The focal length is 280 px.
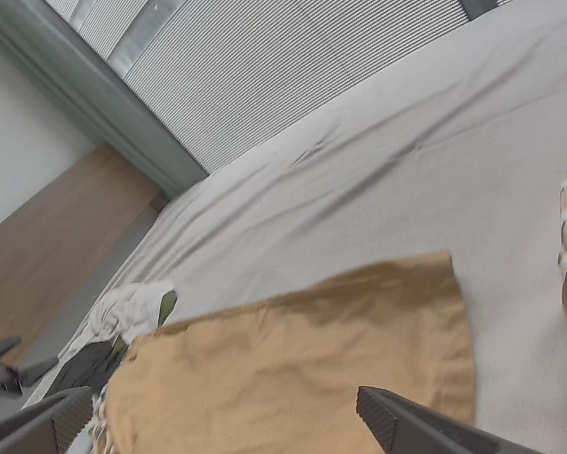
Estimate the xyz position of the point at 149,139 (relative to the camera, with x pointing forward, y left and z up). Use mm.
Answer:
(1219, 619, 427)

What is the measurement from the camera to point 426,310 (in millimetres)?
205

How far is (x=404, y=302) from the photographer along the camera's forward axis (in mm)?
221

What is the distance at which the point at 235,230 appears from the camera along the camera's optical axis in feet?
1.907

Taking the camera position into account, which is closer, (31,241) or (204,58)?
(31,241)

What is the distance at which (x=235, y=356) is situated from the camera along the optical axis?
27.8 centimetres

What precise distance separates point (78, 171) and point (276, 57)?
3.269 feet

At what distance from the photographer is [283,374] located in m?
0.221

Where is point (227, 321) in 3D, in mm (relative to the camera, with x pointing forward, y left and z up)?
(338, 68, -118)

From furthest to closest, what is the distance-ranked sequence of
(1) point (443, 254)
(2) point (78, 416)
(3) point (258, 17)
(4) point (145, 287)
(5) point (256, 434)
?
(3) point (258, 17) > (4) point (145, 287) > (1) point (443, 254) > (5) point (256, 434) > (2) point (78, 416)

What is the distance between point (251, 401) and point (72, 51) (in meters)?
1.495

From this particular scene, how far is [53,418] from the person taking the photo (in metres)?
0.049

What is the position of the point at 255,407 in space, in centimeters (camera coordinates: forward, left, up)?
(19.9, 1.8, -14.2)

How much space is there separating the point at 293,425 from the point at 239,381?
3.11 inches

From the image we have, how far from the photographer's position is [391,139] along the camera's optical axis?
463 millimetres

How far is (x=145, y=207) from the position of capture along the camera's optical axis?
1311 millimetres

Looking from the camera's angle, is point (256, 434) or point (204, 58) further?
point (204, 58)

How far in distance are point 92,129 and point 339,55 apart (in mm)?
1176

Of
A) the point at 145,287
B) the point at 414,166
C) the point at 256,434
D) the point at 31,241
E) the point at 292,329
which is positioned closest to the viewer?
the point at 256,434

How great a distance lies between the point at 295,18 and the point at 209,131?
2.026 ft

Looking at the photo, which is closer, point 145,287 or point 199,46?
point 145,287

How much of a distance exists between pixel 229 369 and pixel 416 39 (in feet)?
3.881

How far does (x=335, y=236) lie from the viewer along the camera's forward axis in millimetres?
369
